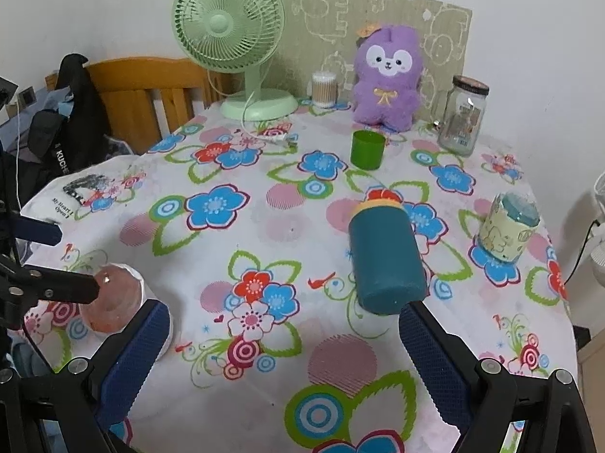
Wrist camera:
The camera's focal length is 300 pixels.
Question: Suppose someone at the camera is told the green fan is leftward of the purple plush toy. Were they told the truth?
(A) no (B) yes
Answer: B

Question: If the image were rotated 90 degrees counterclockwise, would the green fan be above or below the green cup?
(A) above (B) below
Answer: B

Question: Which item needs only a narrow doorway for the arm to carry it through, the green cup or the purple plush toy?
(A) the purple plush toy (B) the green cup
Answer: B

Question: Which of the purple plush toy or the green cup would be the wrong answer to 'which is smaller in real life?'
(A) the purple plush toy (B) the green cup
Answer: A

